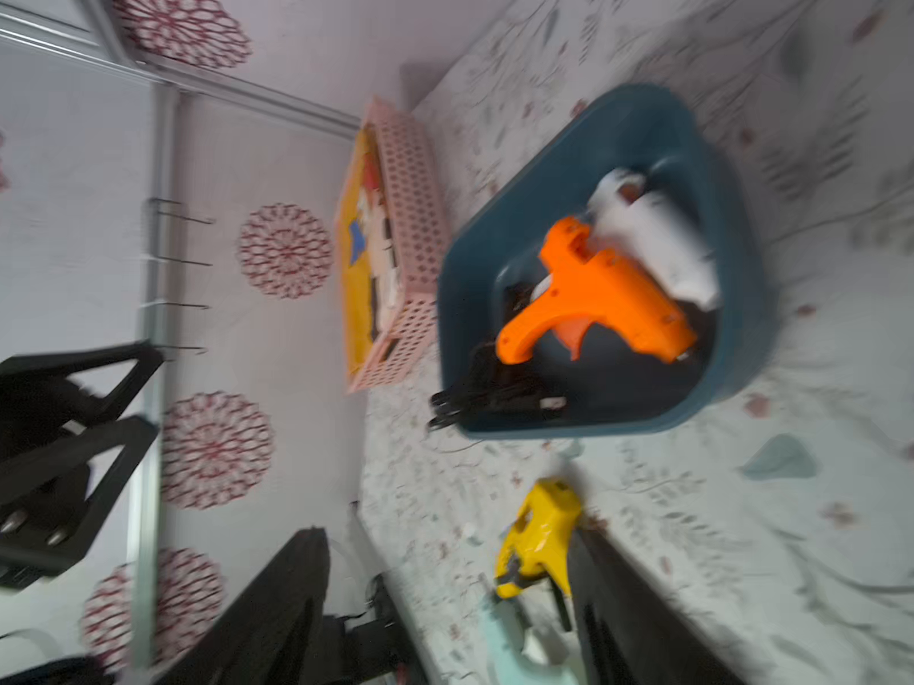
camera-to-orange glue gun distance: 0.225 m.
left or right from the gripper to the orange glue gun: Right.
